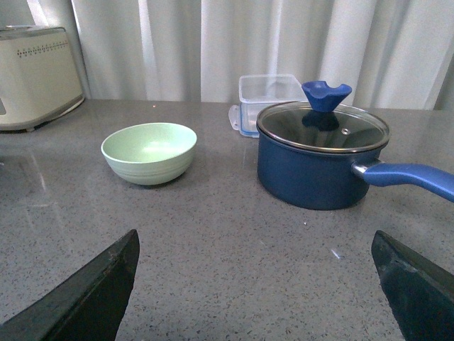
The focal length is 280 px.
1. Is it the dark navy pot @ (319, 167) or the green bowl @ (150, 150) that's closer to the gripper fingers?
the dark navy pot
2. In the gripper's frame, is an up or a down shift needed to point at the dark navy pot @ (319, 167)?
down
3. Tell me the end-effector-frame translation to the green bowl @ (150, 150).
0.138 m left, 0.133 m down and 0.351 m forward
